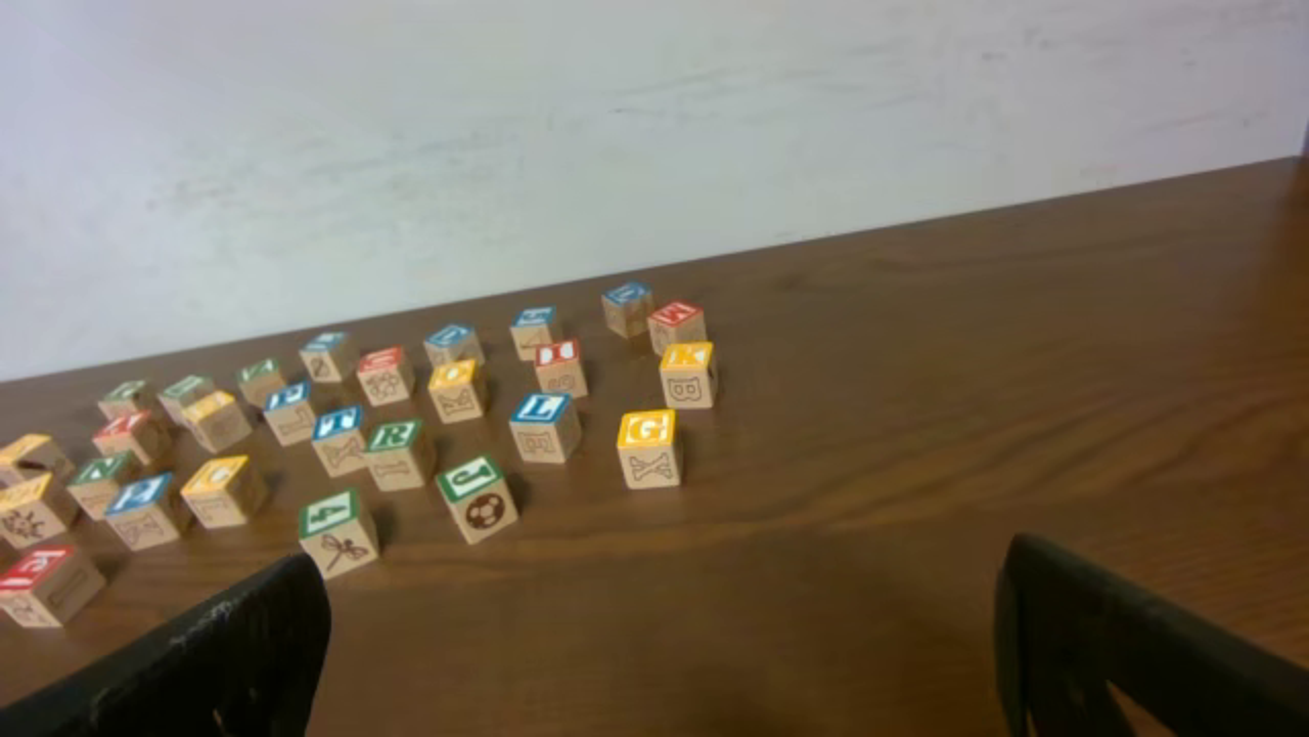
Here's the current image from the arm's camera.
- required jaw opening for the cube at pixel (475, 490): 1.2 inches
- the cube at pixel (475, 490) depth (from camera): 13.4 inches
